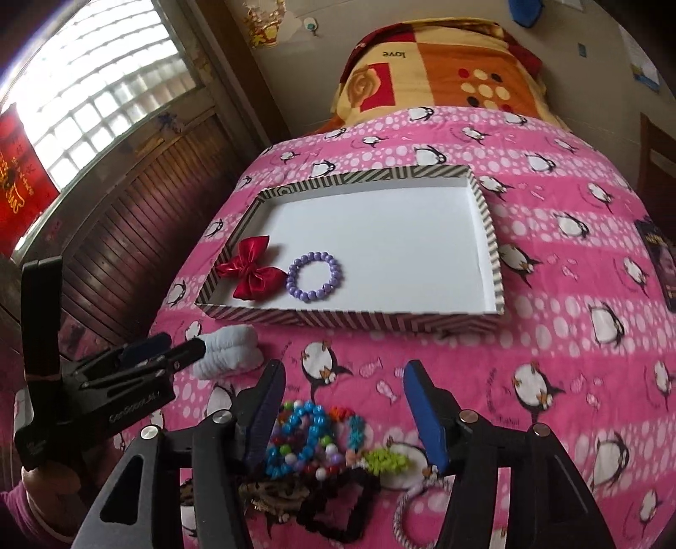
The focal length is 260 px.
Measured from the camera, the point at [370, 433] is 187 millimetres away.
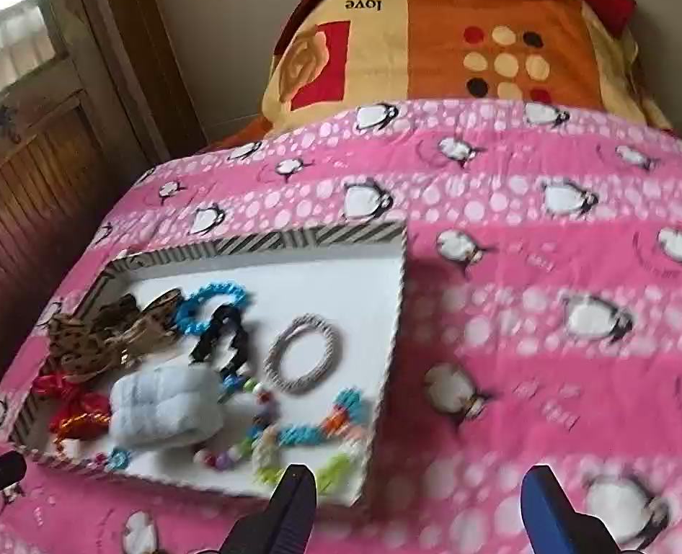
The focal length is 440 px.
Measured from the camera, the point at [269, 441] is 262 millimetres away.
